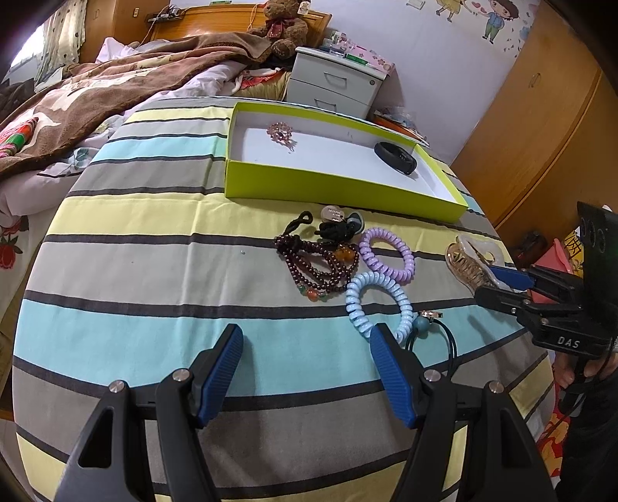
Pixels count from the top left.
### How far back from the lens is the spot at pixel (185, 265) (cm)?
Approx. 13.7 centimeters.

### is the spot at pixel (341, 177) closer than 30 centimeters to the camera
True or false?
True.

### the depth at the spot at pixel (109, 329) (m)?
Approx. 0.099 meters.

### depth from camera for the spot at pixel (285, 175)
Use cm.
Approx. 16.8 centimeters.

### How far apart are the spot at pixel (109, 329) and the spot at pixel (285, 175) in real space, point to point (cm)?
Approx. 15.9 centimeters.

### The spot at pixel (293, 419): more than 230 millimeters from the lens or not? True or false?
False.

